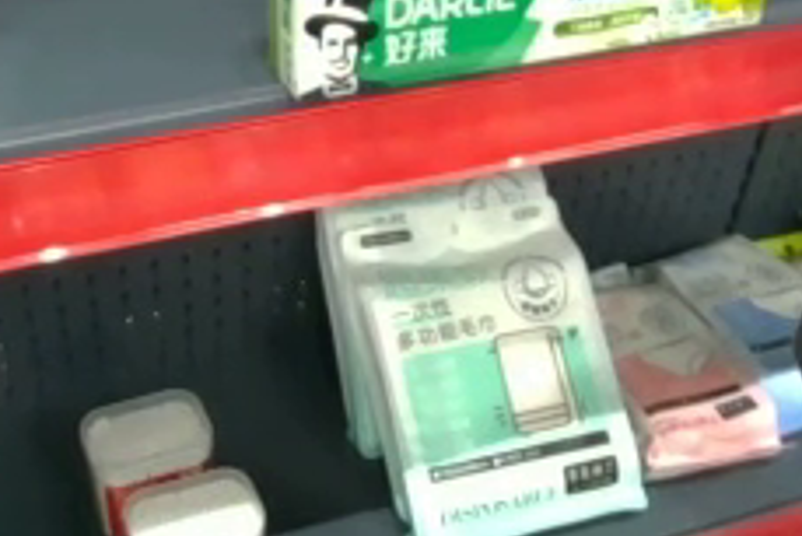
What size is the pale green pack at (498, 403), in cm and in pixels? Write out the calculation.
Actual span ≈ 22.7 cm
Opposite edges: (452, 222), (531, 531)
Span in the image = √((531 - 452)² + (531 - 222)²) = 319 px
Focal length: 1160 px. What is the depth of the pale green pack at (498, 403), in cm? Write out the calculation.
Distance from the camera = focal length · actual span / span in the image = 1160 · 22.7 / 319 = 82.5 cm
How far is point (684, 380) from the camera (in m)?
0.886
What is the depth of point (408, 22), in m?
0.456
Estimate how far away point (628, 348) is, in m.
0.909
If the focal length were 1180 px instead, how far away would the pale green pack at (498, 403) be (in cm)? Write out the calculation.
Distance from the camera = focal length · actual span / span in the image = 1180 · 22.7 / 319 = 84.0 cm
